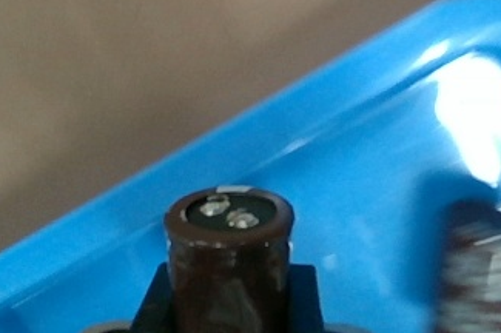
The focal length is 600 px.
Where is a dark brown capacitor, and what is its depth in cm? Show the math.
Location: (228, 233)
Endpoints: (176, 322), (285, 322)
Size in the image = 285 - 176 = 109 px
Actual size ≈ 2.4 cm
Depth = focal length * actual size / size in the image = 600 * 2.4 / 109 = 13.2 cm
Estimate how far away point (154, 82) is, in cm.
19.1
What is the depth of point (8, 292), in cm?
17.4
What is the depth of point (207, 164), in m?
0.16
